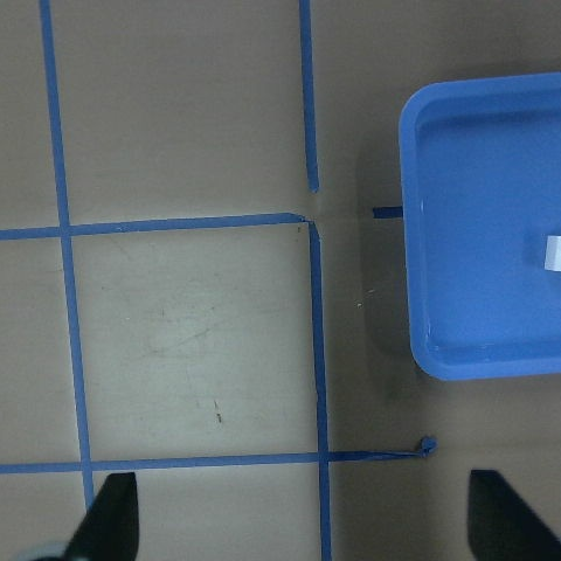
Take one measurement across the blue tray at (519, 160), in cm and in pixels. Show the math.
Physical size ≈ 26.5 cm
Edge pixels: (515, 78), (531, 373)
Apparent size = √((531 - 515)² + (373 - 78)²) = 295 px
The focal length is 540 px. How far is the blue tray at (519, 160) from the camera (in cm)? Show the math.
Depth = focal length · physical size / apparent size = 540 · 26.5 / 295 = 48.5 cm
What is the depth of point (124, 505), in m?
0.131
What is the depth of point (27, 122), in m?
0.514
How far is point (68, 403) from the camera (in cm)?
54.4
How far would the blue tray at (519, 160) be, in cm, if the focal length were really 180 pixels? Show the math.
Depth = focal length · physical size / apparent size = 180 · 26.5 / 295 = 16.2 cm
